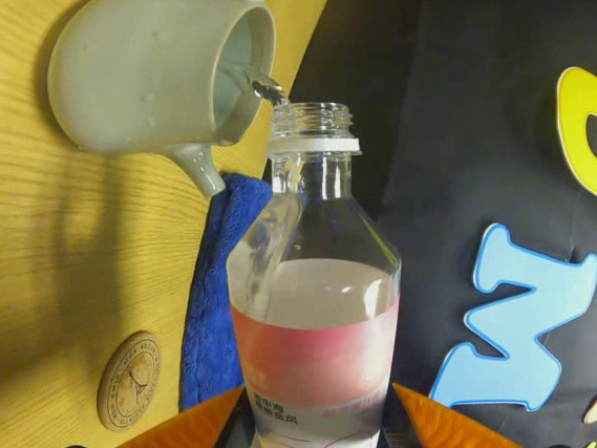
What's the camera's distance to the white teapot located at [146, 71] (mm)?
~79 mm

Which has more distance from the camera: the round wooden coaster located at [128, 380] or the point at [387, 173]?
the point at [387, 173]

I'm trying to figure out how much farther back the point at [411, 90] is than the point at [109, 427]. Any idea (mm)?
~323 mm

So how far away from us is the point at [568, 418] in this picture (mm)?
~439 mm

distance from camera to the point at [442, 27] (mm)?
~447 mm

